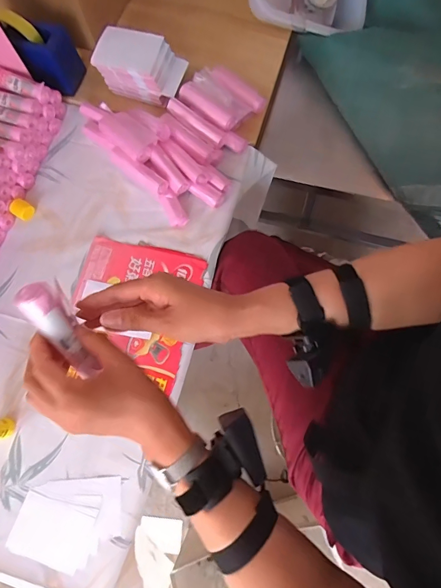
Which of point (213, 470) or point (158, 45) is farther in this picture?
point (158, 45)

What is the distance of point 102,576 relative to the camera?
0.538 meters

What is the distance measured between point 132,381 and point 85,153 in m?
0.547

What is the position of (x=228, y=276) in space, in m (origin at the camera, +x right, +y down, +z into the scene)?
(0.013, -0.029, 0.633)

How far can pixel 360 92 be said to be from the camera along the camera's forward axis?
28.53 inches

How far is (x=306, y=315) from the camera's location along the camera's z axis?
0.367 m

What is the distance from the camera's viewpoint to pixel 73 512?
56.2 cm

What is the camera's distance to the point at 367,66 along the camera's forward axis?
0.706m

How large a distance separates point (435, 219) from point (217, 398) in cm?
75.6

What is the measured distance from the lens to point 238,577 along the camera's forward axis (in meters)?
0.327

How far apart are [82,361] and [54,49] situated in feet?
2.082

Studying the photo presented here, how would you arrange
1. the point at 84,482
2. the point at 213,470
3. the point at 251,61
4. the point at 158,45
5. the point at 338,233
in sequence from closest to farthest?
the point at 213,470
the point at 84,482
the point at 158,45
the point at 251,61
the point at 338,233

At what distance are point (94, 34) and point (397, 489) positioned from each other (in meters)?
0.911

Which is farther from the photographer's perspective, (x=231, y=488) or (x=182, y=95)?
(x=182, y=95)

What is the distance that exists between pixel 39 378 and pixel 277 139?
2.048 feet

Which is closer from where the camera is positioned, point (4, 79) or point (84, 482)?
point (84, 482)

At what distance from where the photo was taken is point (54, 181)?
717mm

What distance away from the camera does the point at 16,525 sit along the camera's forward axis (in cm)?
56.0

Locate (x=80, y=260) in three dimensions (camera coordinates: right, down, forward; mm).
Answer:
(-247, -59, 674)

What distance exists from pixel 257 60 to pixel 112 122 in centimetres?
32.4

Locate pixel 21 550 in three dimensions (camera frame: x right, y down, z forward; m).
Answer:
(-0.289, 0.372, 0.553)

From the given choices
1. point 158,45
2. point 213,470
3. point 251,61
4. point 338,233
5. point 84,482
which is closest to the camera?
point 213,470

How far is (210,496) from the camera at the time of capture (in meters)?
0.334
